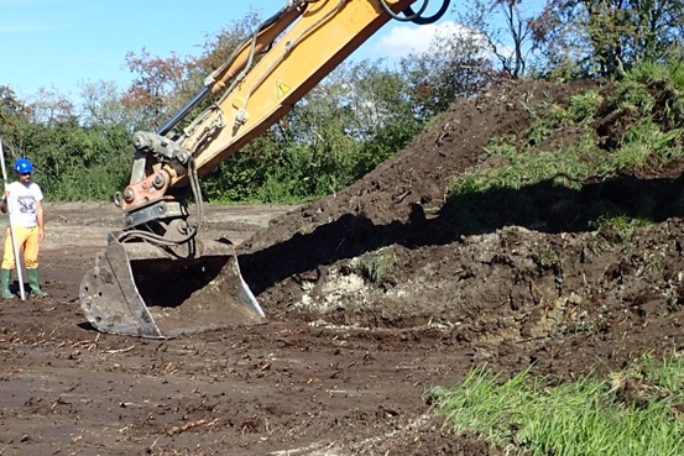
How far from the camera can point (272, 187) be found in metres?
30.3

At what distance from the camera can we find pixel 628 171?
10597 millimetres

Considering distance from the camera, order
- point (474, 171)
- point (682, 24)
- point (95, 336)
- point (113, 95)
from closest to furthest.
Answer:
point (95, 336)
point (474, 171)
point (682, 24)
point (113, 95)

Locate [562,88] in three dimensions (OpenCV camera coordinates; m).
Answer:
(2.55, -1.62, 13.02)

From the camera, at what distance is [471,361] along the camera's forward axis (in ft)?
27.2

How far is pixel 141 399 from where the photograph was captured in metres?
7.54

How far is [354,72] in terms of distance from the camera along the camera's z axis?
105 ft

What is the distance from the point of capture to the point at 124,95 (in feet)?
136

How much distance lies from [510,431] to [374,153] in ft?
70.7

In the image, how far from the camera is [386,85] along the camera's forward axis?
1196 inches

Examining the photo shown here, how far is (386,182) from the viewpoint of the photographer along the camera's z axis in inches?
511

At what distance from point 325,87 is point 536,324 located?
917 inches

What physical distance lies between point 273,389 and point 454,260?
9.90ft

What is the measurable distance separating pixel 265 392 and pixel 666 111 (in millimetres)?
5597

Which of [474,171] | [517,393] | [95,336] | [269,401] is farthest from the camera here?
[474,171]

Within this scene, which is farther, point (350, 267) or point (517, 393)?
point (350, 267)

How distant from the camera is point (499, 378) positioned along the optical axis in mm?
6931

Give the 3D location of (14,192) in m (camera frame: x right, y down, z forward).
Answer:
(-3.61, -0.40, 11.75)

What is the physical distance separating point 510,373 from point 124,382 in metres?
2.91

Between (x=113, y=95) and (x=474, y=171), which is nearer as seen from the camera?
(x=474, y=171)

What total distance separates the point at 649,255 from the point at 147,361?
13.7ft

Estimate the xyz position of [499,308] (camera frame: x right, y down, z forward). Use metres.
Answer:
(1.38, 0.71, 9.65)

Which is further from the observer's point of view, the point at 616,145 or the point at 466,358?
the point at 616,145
